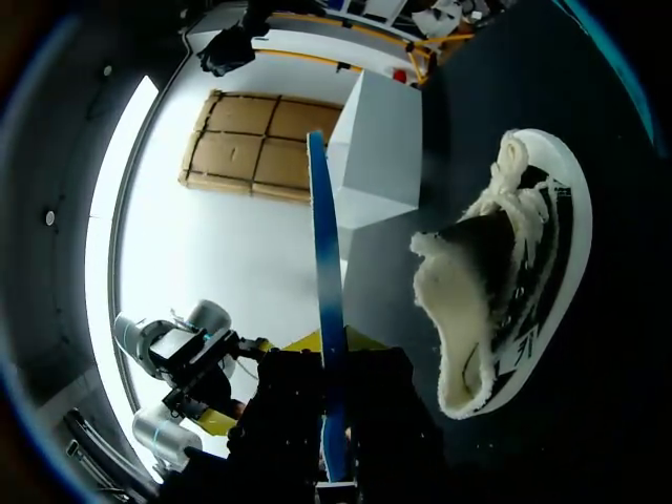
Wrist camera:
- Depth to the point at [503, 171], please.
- around 4.5 in
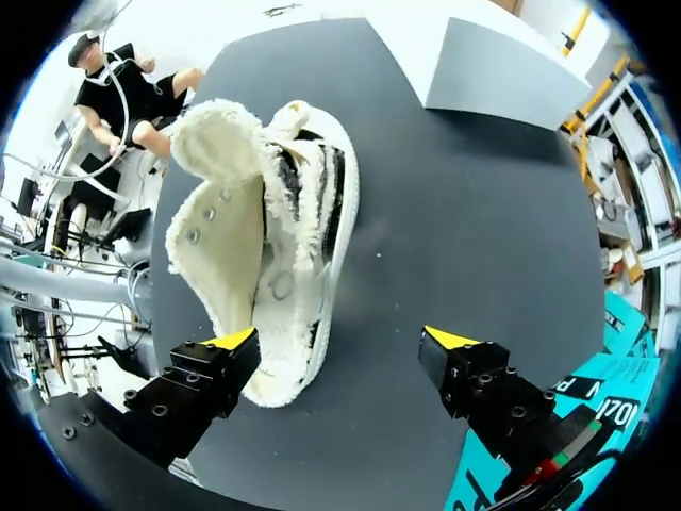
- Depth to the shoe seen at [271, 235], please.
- around 7.8 in
